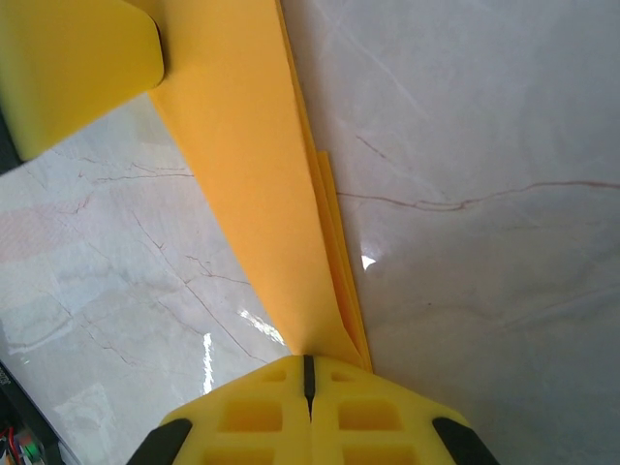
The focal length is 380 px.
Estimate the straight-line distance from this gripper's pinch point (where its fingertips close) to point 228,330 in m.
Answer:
0.032

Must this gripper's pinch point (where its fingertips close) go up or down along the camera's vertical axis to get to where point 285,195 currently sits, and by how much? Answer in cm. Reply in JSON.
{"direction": "up", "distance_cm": 4.3}

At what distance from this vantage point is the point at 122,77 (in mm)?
81

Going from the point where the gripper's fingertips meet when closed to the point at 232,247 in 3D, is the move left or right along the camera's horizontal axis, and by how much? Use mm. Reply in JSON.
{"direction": "left", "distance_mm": 21}

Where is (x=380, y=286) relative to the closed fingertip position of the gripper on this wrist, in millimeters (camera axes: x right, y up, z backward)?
(13, 25, 17)

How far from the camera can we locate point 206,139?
91 millimetres

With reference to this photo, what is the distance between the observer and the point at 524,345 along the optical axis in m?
0.062

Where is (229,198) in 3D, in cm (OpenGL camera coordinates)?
(-1.9, 0.9, -9.3)

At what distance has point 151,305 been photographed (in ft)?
0.450

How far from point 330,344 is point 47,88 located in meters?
0.075

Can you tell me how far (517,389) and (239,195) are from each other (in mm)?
68

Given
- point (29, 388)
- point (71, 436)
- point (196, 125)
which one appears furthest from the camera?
point (29, 388)

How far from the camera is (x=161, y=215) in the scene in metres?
0.116

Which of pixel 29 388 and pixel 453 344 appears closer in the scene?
pixel 453 344

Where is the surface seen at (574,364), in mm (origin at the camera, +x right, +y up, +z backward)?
(42, -20, -59)

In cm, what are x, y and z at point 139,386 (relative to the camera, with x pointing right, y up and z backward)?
(-7.3, -6.7, -16.7)

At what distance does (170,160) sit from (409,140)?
69 millimetres

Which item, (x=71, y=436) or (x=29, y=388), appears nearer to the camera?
(x=71, y=436)

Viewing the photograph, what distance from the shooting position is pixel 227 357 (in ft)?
0.385

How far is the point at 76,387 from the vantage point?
0.744ft

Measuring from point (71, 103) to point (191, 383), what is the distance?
102mm

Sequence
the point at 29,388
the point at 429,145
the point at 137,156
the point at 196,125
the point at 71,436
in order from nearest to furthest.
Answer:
1. the point at 429,145
2. the point at 196,125
3. the point at 137,156
4. the point at 71,436
5. the point at 29,388

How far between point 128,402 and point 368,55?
188mm

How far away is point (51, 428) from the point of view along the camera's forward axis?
11.98 inches

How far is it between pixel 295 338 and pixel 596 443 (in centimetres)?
5.9

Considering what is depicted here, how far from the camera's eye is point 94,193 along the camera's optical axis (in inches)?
5.43

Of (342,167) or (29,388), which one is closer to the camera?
(342,167)
